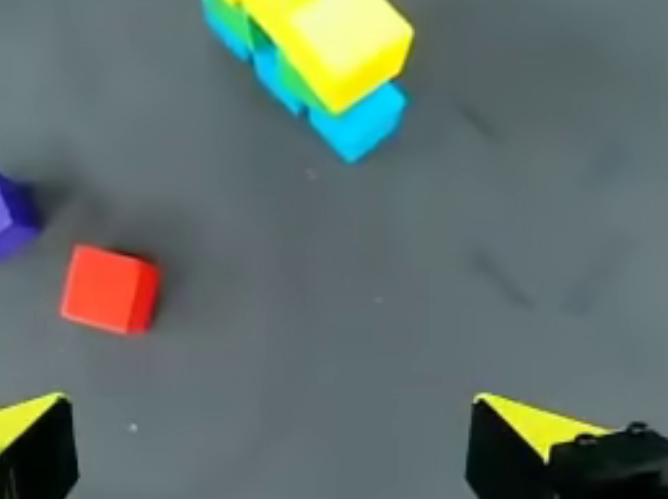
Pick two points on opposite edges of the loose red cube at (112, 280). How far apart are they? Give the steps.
Actual size ≈ 3.1 cm
Opposite edges: (102, 328), (119, 252)
Size in the image = √((119 - 102)² + (328 - 252)²) = 78 px
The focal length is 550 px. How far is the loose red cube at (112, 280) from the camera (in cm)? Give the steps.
Distance = focal length · actual size / size in the image = 550 · 3.1 / 78 = 21.9 cm
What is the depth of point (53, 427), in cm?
8.8
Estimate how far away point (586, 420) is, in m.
0.22
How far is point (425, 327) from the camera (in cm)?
23.0
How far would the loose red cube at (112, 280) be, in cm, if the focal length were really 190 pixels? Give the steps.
Distance = focal length · actual size / size in the image = 190 · 3.1 / 78 = 7.6 cm
